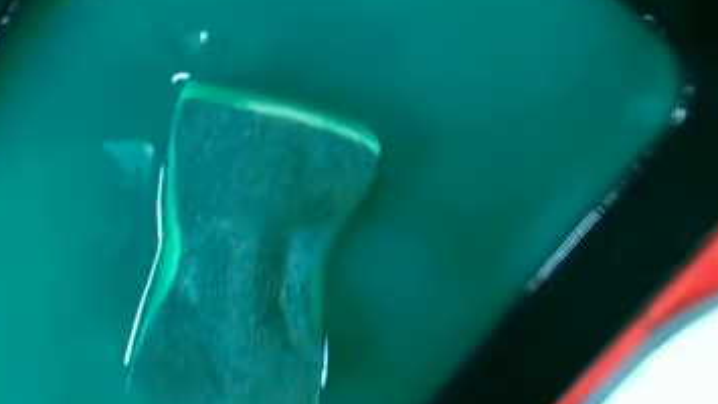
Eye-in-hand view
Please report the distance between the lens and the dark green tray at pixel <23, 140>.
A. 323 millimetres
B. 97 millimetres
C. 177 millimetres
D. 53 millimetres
C.
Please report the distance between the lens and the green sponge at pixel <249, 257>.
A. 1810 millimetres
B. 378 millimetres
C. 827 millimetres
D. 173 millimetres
D.
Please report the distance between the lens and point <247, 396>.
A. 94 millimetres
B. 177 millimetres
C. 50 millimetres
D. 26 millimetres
B.
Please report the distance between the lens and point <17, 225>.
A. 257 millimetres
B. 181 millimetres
B.
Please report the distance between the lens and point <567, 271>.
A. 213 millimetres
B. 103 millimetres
A.
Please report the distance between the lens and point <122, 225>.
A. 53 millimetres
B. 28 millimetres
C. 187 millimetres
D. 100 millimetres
C.
